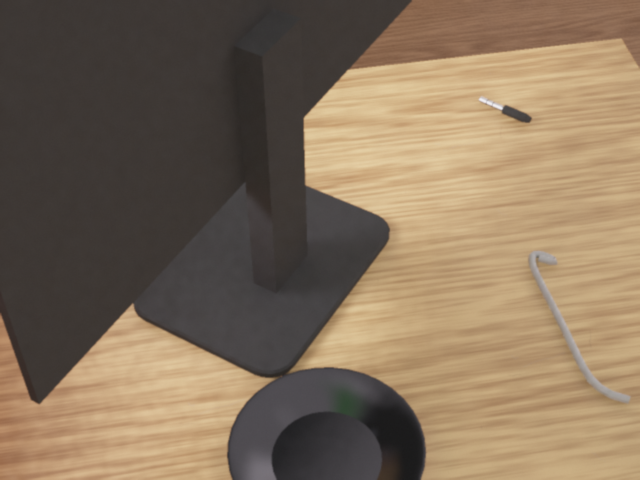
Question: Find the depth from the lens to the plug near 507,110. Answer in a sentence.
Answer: Its depth is about 118.0 cm.

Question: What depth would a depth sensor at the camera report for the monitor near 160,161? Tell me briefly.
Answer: Roughly 78.9 cm from the viewpoint.

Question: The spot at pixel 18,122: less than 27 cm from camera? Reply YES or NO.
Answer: NO

